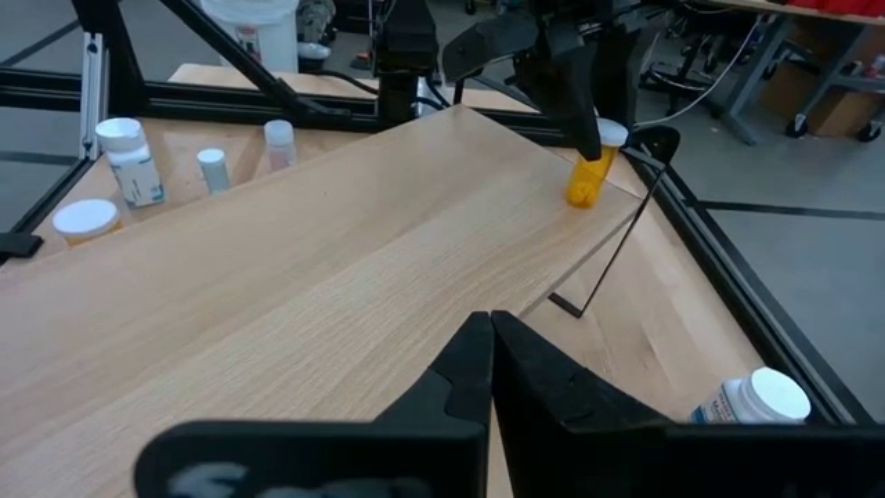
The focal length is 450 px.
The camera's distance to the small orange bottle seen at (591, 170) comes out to 0.312 metres.
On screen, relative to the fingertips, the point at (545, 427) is lower.
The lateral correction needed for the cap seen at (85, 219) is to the left.
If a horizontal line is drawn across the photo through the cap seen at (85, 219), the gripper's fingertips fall below it.
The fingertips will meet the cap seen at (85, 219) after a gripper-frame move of 0.311 metres to the left, 0.049 metres down and 0.258 metres forward.
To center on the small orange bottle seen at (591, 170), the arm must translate right.
